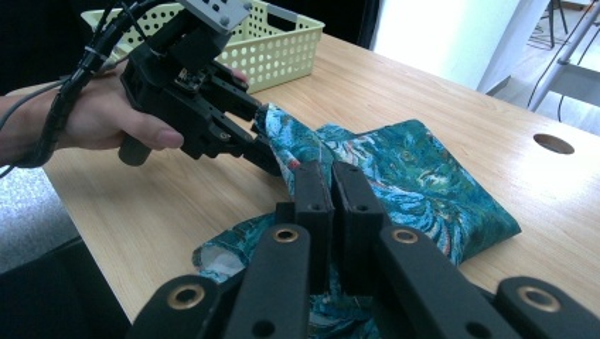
- the spot at pixel (504,151) observed depth: 40.2 centimetres
- more distant: the spot at pixel (466,105) or the spot at pixel (435,256): the spot at pixel (466,105)
- distance the spot at pixel (207,93) to the spot at pixel (237,84): 3.0 centimetres
